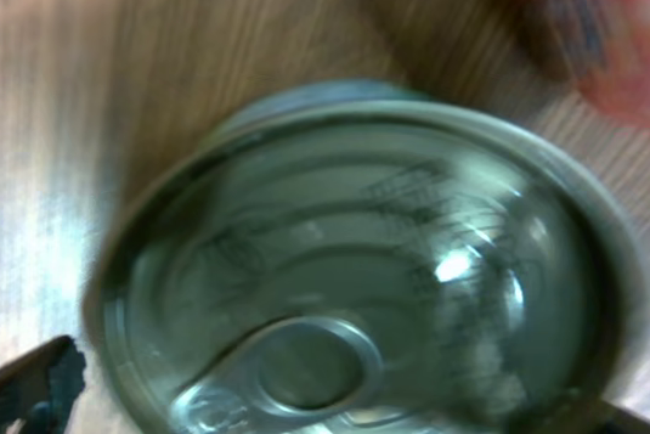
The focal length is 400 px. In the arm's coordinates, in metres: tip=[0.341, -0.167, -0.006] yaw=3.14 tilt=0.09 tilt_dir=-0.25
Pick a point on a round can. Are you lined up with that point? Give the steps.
Round can: pixel (196, 282)
Spot straight below the gripper: (272, 355)
Error right in the image ≈ -0.016 m
Error up in the image ≈ 0.022 m
Image right, in the arm's axes = (cos(yaw), sin(yaw)) = (cos(3.14), sin(3.14)) = (-1.000, 0.002)
Image up, in the arm's axes = (-sin(yaw), cos(yaw)) = (-0.002, -1.000)
Move = error right × image right + error up × image up = -0.016 × (-1.000, 0.002) + 0.022 × (-0.002, -1.000) = (0.016, -0.022) m
New position = tip + move = (0.341, -0.167) + (0.016, -0.022) = (0.357, -0.189) m
Distance to move = √(0.016² + (-0.022)²) = 0.027 m
Lined up (within 0.02 m)? 0.027 ≥ 0.02, so no
